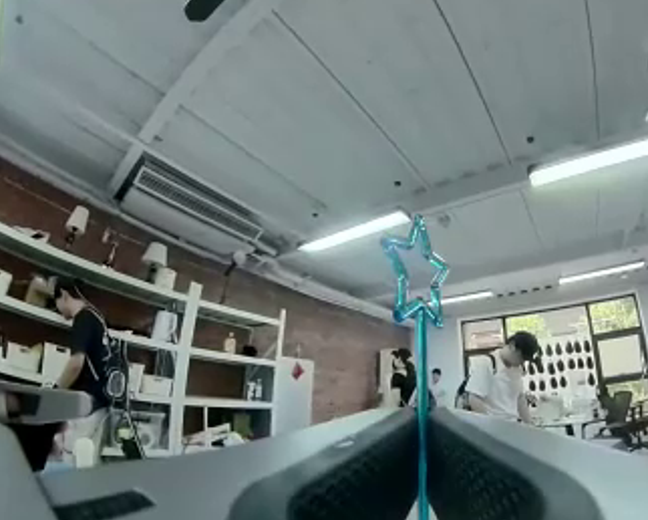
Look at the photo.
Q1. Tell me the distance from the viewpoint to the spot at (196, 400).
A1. Maybe 2.696 m.

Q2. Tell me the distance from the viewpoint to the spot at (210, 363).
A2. Maybe 3.481 m.

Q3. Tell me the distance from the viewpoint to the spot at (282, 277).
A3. Maybe 4.193 m.

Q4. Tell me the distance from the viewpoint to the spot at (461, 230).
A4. Maybe 3.213 m.

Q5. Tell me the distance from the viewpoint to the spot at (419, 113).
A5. Maybe 1.899 m.

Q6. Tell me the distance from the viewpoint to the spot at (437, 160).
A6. Maybe 2.276 m.

